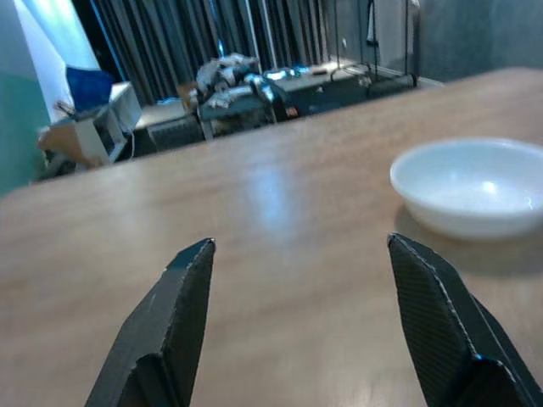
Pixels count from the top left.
Checking: how far is the point at (315, 160) from my camera right now? A rough figure will do. Use a full sentence.
The distance from the camera to the point at (315, 160) is 19 inches.

I want to know how far the point at (349, 272) is from the camera. A rough figure will do. Use a full sentence.
From the lens, the point at (349, 272) is about 11 inches away.

Measured from the camera, is the point at (270, 281) farther than the point at (344, 130)?
no

What distance separates the point at (175, 340) from the camera? A rough figure will do. Use a full sentence.
The depth of the point at (175, 340) is 3 inches.

